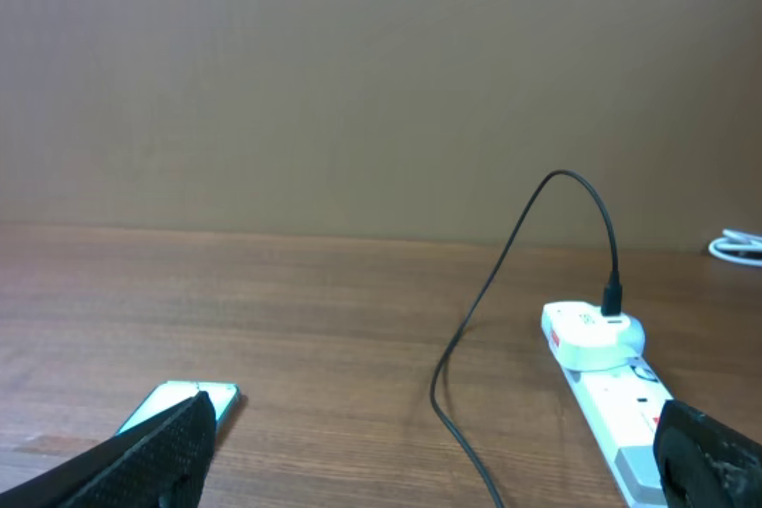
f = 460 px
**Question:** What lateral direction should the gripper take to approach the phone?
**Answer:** Left

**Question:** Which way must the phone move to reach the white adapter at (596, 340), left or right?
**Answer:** Right

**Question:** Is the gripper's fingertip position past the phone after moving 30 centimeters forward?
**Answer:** Yes

